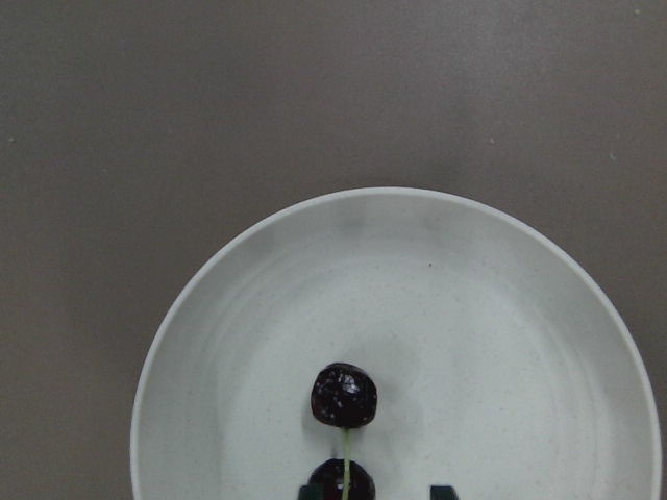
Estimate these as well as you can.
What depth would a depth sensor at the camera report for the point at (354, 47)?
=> It's roughly 21.9 centimetres from the lens.
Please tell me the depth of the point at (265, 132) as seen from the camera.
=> Estimated at 21.9 centimetres.
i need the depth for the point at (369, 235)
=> Roughly 19.8 centimetres.
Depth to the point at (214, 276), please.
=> Looks like 18.9 centimetres.
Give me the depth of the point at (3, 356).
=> Roughly 21.8 centimetres from the viewpoint.
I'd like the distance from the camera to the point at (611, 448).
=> 18.5 centimetres.
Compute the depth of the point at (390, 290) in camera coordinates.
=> 20.5 centimetres.
